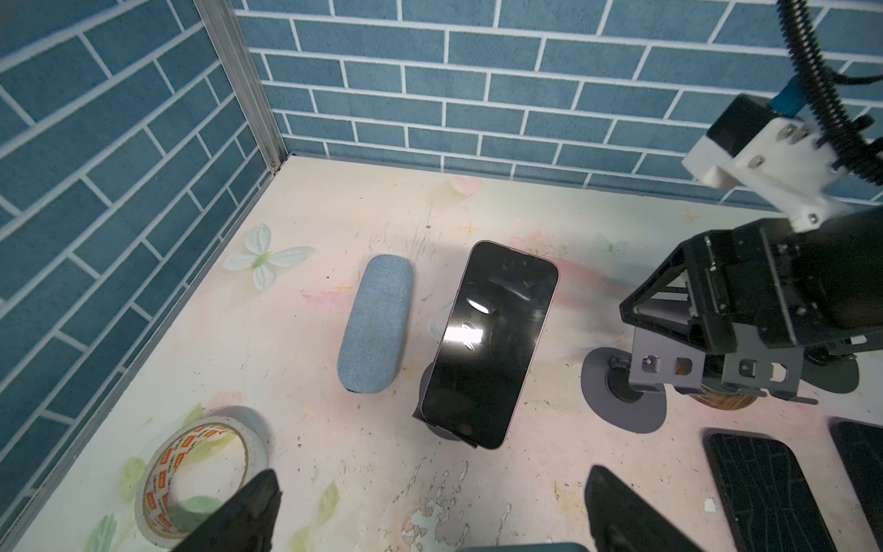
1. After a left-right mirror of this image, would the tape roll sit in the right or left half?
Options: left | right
right
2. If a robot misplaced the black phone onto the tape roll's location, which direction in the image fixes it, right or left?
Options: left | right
right
